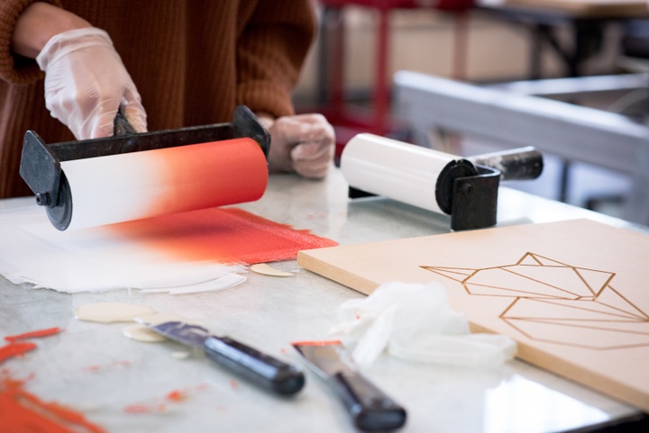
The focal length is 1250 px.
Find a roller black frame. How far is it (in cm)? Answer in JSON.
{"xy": [119, 143], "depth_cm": 112.8}
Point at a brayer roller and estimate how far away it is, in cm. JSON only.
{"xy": [148, 172], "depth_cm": 109.6}
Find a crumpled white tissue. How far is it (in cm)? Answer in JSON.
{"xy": [416, 329], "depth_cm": 89.6}
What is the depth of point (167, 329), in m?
0.90
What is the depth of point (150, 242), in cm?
110.4
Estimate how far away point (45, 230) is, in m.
1.13
